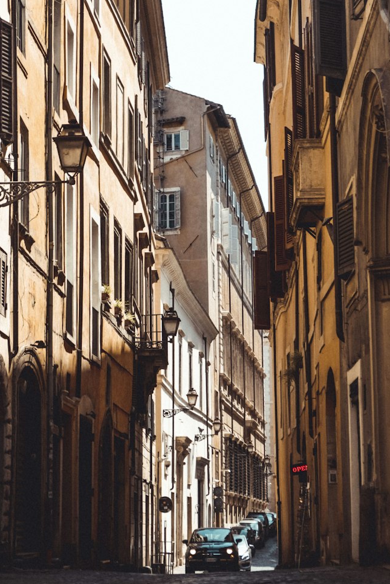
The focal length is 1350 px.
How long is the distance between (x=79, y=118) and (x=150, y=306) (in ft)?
44.3

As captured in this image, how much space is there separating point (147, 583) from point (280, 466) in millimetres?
26582

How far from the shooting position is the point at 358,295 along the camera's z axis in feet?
55.2

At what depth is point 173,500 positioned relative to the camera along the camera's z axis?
46.6 m

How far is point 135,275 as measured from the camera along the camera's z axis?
3420 centimetres

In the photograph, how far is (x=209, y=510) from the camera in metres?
57.0

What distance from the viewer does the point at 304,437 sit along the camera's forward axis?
28.7 metres

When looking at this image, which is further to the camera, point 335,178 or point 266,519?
point 266,519

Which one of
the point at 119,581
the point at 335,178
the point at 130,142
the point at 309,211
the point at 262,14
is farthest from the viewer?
the point at 262,14

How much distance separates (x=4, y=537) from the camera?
60.9 feet

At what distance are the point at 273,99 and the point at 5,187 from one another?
2531cm

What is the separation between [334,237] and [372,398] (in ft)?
12.0

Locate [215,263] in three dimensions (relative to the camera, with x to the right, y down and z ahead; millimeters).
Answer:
(969, -1369, 63635)

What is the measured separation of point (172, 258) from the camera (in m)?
44.5

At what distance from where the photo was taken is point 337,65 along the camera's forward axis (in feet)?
59.6

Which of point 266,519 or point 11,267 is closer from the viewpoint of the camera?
point 11,267

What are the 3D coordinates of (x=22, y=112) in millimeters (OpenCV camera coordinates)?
(-2642, -2753, 20522)

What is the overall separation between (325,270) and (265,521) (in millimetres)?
41816

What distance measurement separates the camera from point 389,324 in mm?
15349

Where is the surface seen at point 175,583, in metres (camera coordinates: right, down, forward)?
(-0.23, 3.28, 15.28)

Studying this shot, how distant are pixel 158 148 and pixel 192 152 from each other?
2.04 metres

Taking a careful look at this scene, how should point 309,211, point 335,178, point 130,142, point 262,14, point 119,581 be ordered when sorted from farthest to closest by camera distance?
point 262,14 > point 130,142 > point 309,211 > point 335,178 > point 119,581

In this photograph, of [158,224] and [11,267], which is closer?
[11,267]
